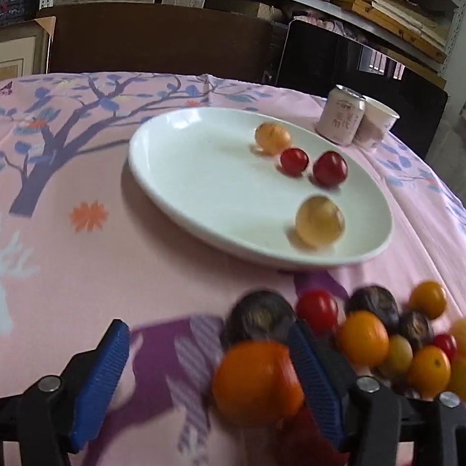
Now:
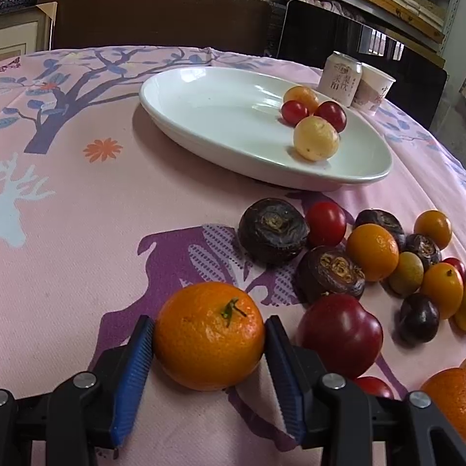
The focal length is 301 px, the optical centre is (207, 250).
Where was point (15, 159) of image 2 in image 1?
[0, 222]
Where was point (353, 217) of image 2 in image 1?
[347, 294]
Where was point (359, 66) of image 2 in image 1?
[362, 102]
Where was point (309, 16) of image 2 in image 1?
[311, 37]
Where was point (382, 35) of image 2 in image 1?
[383, 56]
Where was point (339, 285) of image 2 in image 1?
hidden
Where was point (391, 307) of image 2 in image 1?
hidden
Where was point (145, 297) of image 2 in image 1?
[133, 399]
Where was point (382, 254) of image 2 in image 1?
[372, 347]
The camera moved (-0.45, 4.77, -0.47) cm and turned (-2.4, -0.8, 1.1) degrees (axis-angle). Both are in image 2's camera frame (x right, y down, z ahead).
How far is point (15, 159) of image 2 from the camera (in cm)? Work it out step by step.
Same point in image 1: (0, 222)
Lens distortion: too large to triangulate
Estimated depth ≈ 20.4 cm
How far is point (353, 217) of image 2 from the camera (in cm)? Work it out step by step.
Same point in image 1: (347, 294)
Lens distortion: too large to triangulate
Estimated depth ≈ 22.2 cm
